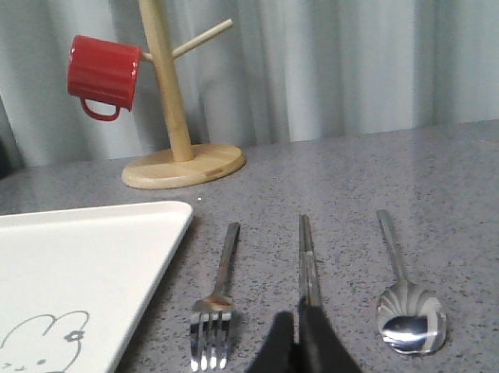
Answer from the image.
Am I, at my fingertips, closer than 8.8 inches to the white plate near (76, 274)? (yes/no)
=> No
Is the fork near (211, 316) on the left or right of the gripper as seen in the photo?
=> Left
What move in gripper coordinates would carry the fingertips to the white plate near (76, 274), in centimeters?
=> Left by 17 centimeters, down by 9 centimeters, forward by 22 centimeters
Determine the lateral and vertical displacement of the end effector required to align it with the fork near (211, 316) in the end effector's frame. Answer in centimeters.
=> Left by 5 centimeters, down by 7 centimeters
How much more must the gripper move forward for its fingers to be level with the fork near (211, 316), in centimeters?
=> 13 centimeters
